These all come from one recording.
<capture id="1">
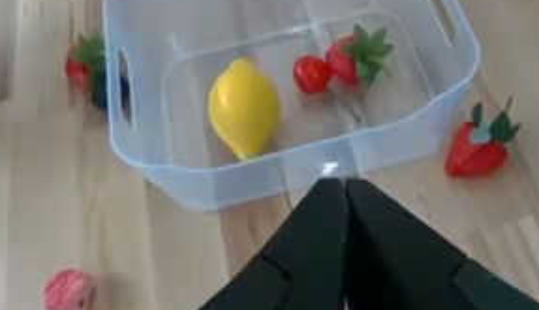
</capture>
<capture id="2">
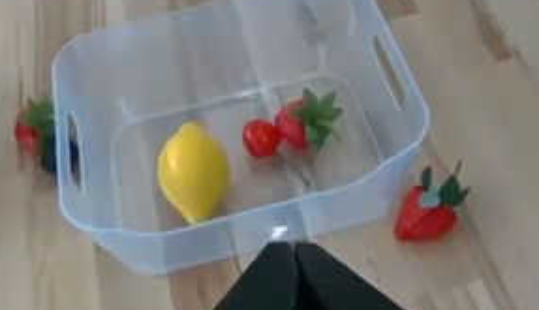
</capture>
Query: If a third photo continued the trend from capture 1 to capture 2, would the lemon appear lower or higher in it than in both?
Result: lower
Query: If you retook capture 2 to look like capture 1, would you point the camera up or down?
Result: down
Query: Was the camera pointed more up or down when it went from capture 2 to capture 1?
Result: down
